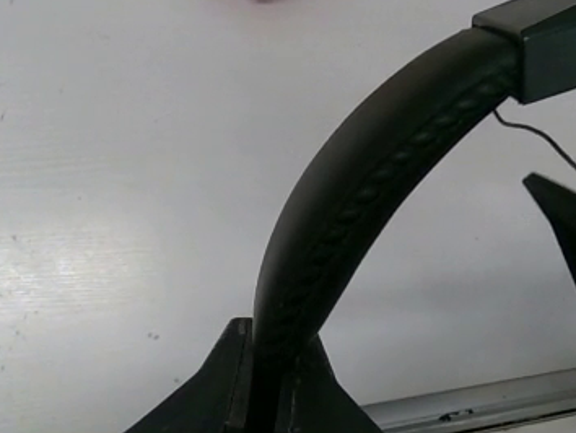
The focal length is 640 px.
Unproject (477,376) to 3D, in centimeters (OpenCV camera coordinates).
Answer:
(17.7, 15.0, 58.3)

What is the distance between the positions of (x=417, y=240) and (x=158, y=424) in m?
0.52

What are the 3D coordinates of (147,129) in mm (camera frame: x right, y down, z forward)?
(-117, -72, 543)

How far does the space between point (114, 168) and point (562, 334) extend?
44.6 centimetres

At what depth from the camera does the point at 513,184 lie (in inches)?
24.56

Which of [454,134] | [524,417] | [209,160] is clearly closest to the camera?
[454,134]

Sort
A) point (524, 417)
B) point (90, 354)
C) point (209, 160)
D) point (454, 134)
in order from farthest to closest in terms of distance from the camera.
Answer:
point (524, 417) > point (209, 160) > point (90, 354) > point (454, 134)

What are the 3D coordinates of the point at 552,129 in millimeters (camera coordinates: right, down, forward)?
(267, -87, 645)

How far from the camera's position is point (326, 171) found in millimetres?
106

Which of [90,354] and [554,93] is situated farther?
[90,354]

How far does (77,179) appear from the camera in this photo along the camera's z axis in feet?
1.71

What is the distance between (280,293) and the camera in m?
0.11

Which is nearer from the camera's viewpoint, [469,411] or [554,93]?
[554,93]

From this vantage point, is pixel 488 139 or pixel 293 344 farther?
pixel 488 139

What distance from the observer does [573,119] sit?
0.65 m

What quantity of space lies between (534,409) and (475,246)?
166 mm

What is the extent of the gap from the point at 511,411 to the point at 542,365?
0.06 m

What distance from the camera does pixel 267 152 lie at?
56.6 centimetres

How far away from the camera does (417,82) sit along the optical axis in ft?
0.34

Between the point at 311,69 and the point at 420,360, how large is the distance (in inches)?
11.09

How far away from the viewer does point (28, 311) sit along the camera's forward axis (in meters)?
0.50

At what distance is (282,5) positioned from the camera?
0.59 m

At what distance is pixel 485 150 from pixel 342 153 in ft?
1.81
